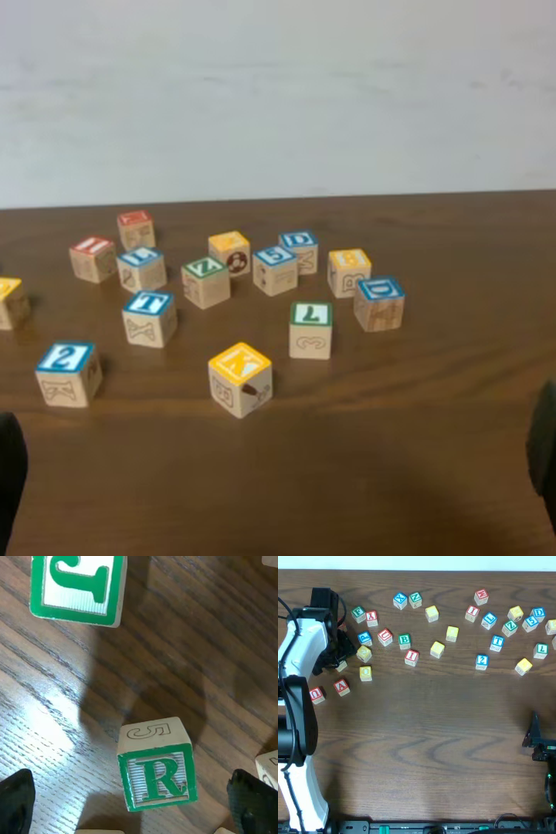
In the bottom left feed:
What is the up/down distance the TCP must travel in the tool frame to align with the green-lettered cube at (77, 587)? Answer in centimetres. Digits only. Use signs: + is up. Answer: +6.8
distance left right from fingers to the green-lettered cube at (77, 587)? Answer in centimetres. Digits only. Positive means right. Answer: -1.6
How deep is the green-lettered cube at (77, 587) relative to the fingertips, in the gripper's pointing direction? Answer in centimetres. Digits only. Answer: 2.0
